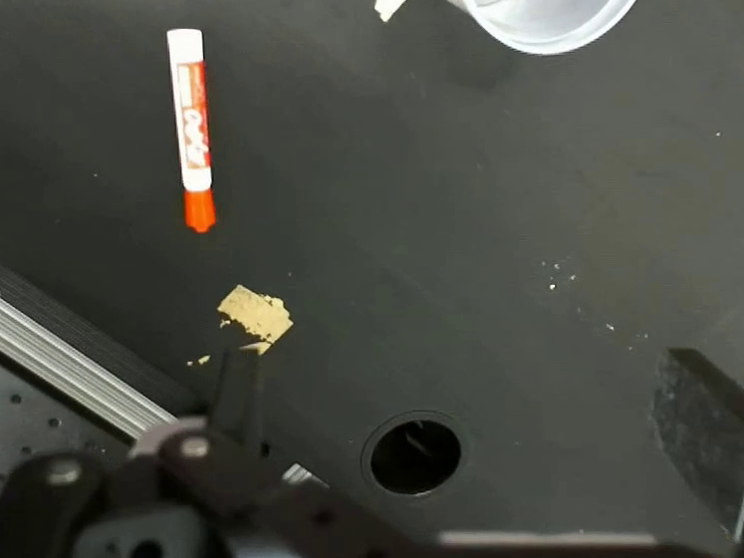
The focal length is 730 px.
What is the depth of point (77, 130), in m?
0.442
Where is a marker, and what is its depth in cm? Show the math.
Pixel: (185, 37)
Edge pixels: (184, 29), (199, 232)
Span in pixels = √((199 - 184)² + (232 - 29)²) = 204 px
True span ≈ 12.4 cm
Distance = focal length × true span / span in pixels = 730 × 12.4 / 204 = 44.4 cm
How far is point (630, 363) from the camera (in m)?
0.583
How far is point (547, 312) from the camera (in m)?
0.552
